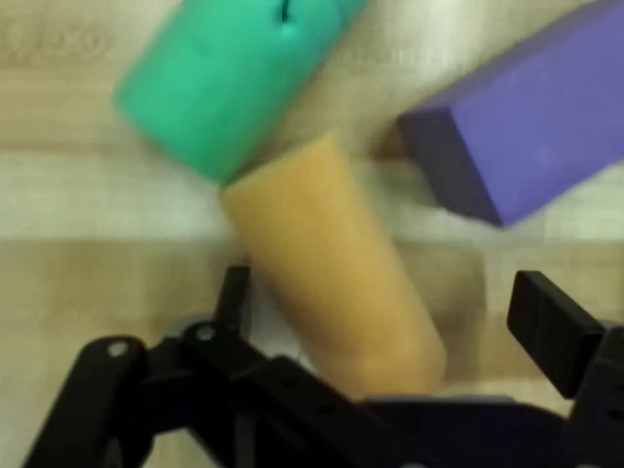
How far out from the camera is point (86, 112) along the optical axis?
5.58 inches

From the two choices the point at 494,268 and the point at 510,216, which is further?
the point at 494,268

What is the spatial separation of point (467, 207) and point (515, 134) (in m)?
0.027

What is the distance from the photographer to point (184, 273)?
15.4 cm

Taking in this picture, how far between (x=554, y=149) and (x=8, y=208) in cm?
15.6

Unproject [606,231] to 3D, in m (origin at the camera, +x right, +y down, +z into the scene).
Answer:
(0.105, -0.001, 0.175)

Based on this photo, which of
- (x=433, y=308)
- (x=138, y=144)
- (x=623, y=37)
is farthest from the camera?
(x=433, y=308)

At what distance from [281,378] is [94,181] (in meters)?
0.093

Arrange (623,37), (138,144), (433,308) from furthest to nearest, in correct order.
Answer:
(433,308) > (138,144) > (623,37)

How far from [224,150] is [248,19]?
1.20 inches

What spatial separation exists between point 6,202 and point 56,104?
34 millimetres

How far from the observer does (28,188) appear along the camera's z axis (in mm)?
143

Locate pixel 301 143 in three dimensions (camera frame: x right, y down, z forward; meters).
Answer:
(-0.004, -0.029, 0.153)

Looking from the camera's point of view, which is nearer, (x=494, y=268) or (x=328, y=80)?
(x=328, y=80)

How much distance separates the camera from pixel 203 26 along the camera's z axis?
0.367ft

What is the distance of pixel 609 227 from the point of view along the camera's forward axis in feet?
0.575

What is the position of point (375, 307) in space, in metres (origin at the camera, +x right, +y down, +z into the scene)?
(0.017, 0.019, 0.127)

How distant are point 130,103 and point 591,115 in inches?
4.47

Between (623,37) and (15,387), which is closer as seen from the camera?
(623,37)

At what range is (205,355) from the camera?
0.341ft

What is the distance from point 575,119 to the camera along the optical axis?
4.78 inches

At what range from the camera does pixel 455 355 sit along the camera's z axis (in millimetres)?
176

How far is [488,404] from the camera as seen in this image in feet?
0.313
